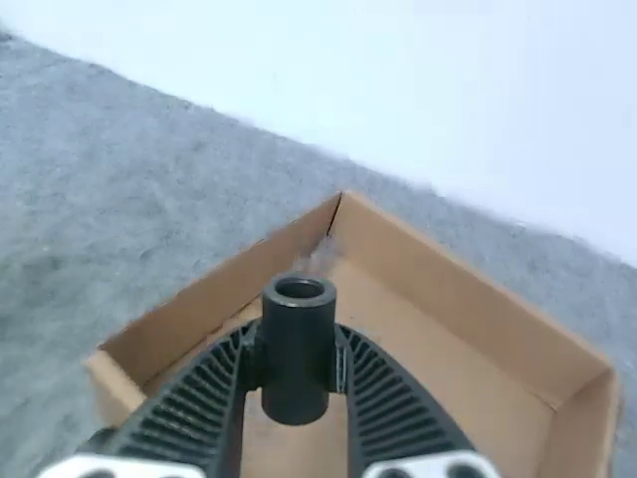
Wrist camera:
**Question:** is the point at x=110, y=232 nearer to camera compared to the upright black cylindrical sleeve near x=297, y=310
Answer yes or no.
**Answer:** No

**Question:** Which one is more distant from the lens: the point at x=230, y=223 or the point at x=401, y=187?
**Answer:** The point at x=401, y=187

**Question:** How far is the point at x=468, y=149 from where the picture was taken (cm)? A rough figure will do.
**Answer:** 41 cm

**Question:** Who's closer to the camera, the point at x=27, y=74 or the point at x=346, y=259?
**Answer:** The point at x=346, y=259

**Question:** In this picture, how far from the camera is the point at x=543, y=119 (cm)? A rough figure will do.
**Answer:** 38 cm

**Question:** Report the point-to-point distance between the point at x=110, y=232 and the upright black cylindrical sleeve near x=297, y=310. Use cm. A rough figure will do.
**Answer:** 25 cm

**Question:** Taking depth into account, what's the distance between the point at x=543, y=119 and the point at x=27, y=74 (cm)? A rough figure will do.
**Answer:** 48 cm

